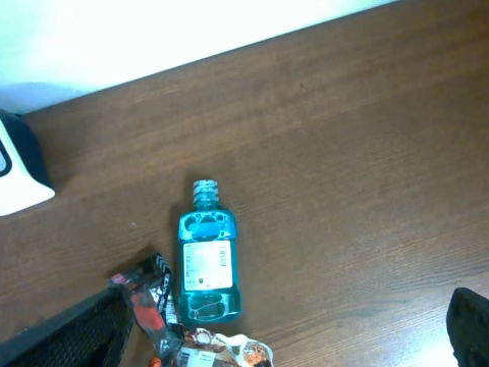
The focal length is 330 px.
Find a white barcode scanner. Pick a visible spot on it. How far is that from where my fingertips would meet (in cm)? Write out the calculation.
Where the fingertips would meet: at (287, 304), depth ~ 9.5 cm
White barcode scanner: at (7, 179), depth ~ 39.2 cm
Forward = object depth - fingertip depth = 39.2 - 9.5 = 29.7 cm
Right of the fingertips ~ -33.6 cm
Down from the fingertips ~ -3.8 cm
Straight-line distance = sqrt(forward**2 + right**2 + down**2) = sqrt(29.7**2 + (-33.6)**2 + (-3.8)**2) = 45.0 cm
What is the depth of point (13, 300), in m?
0.43
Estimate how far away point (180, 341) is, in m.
0.40
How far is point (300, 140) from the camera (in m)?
0.47
